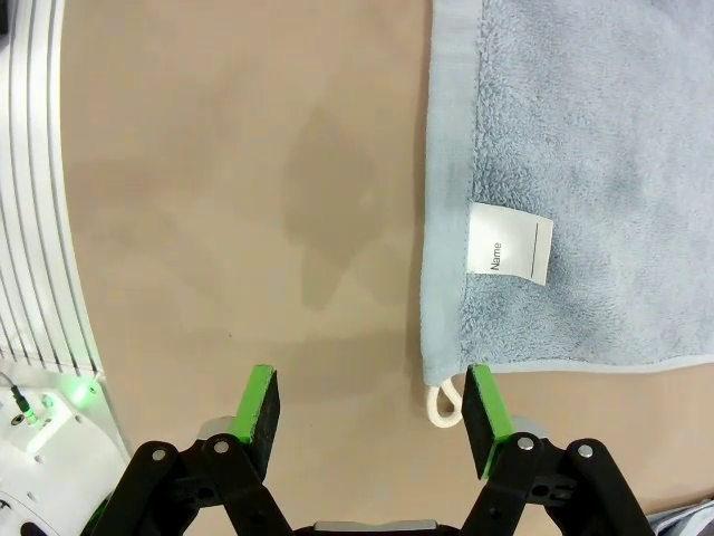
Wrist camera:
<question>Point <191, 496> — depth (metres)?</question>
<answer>I'd say 0.088 metres.</answer>
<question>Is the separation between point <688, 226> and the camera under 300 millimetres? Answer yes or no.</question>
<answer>yes</answer>
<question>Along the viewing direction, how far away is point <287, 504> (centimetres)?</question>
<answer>I'd estimate 23.0 centimetres.</answer>
